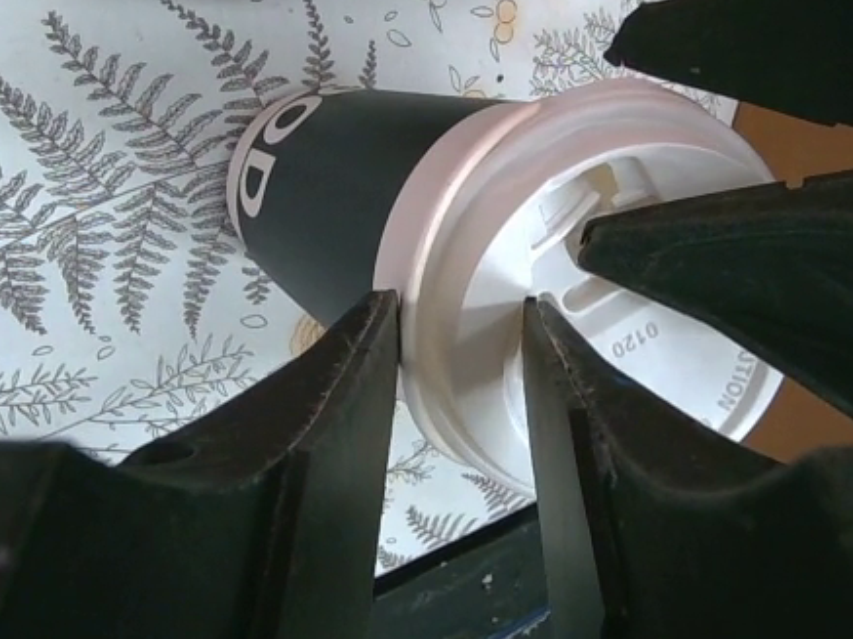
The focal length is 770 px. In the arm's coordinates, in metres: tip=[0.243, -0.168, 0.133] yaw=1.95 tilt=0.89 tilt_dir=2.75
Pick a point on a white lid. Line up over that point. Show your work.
White lid: pixel (609, 145)
Where the gripper would land: (354, 262)
Error right in the image ≈ 0.022 m
Error up in the image ≈ 0.032 m
Image right, in the arm's axes = (cos(yaw), sin(yaw)) = (cos(1.95), sin(1.95)) = (-0.370, 0.929)
Image up, in the arm's axes = (-sin(yaw), cos(yaw)) = (-0.929, -0.370)
Move = error right × image right + error up × image up = 0.022 × (-0.370, 0.929) + 0.032 × (-0.929, -0.370) = (-0.038, 0.009) m
Goal = tip + move = (0.243, -0.168) + (-0.038, 0.009) = (0.205, -0.159) m
Length of the move = √((-0.038)² + 0.009²) = 0.039 m
Lined up to begin with (within 0.02 m)? 0.039 ≥ 0.02, so no
